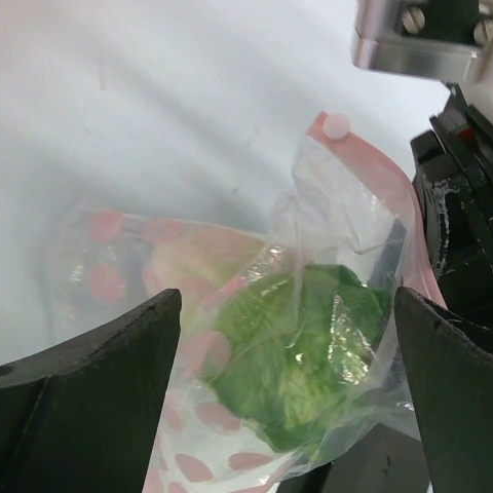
Question: How far to the left or right of where the gripper is pointing is the bag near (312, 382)? Reply in plain English.
Answer: The left/right displacement of the bag relative to the tool tip is 0.012 m to the right.

